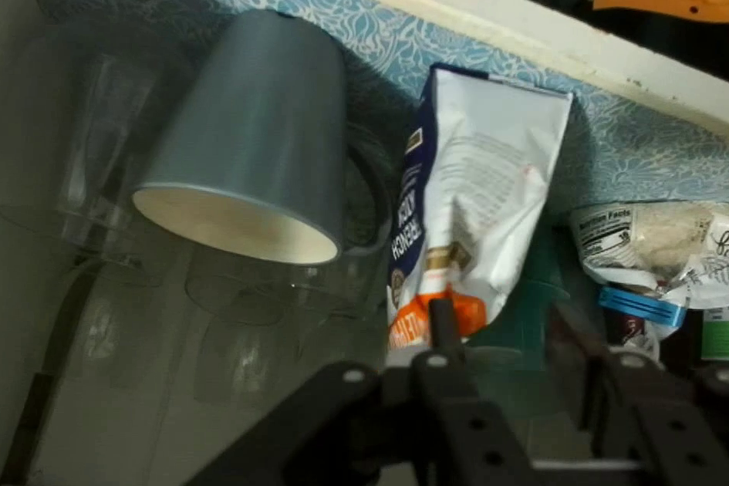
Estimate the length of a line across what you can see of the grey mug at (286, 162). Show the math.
True size ≈ 11.2 cm
Edge pixels: (240, 253), (342, 56)
Apparent size = √((342 - 240)² + (253 - 56)²) = 222 px
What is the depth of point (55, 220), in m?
0.28
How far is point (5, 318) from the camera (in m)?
0.34
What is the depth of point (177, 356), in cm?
45.2
